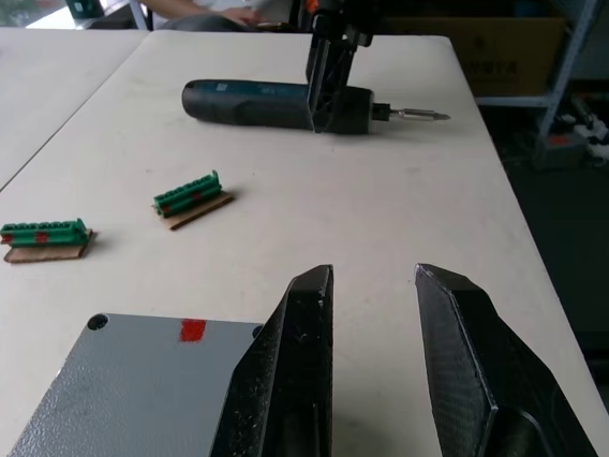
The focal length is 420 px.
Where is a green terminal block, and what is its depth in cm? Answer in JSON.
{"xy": [180, 200], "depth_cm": 28.8}
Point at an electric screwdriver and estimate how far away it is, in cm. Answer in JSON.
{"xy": [223, 101], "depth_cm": 36.0}
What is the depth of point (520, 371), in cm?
6.3
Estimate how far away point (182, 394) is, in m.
0.14
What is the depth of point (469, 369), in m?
0.07
